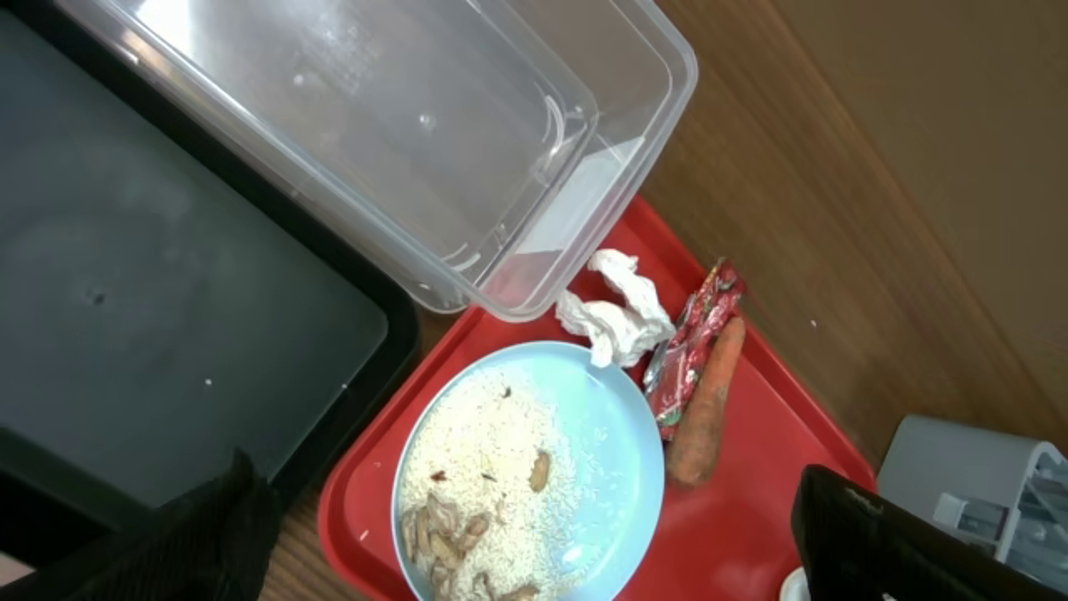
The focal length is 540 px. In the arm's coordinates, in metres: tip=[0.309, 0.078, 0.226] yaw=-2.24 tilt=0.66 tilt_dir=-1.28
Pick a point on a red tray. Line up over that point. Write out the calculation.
Red tray: pixel (721, 556)
Going straight down, the gripper lands at: (366, 385)
Gap right in the image ≈ 0.271 m
Gap up in the image ≈ -0.140 m
Image right, in the arm's axes = (cos(yaw), sin(yaw)) = (cos(-2.24), sin(-2.24)) = (-0.620, -0.784)
Image up, in the arm's axes = (-sin(yaw), cos(yaw)) = (0.784, -0.620)
Move = gap right * image right + gap up * image up = 0.271 * (-0.620, -0.784) + (-0.140) * (0.784, -0.620) = (-0.278, -0.126) m
New position = tip + move = (0.309, 0.078) + (-0.278, -0.126) = (0.031, -0.048) m
Length of the move = sqrt((-0.278)^2 + (-0.126)^2) = 0.305 m
Lined up before moving (within 0.02 m)? 0.305 >= 0.02, so no
